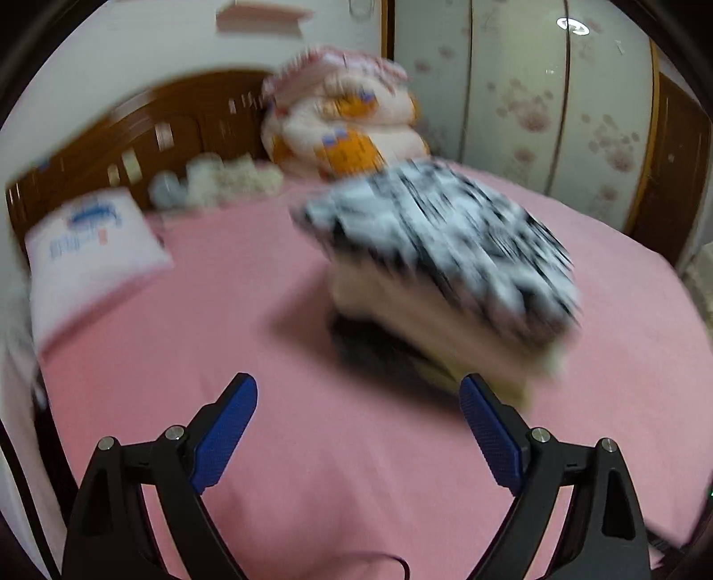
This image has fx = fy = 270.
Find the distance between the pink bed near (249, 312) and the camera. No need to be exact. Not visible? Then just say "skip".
Estimated at 0.43 m.
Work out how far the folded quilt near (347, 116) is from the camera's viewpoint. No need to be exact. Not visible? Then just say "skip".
Depth: 0.84 m.
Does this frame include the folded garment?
yes
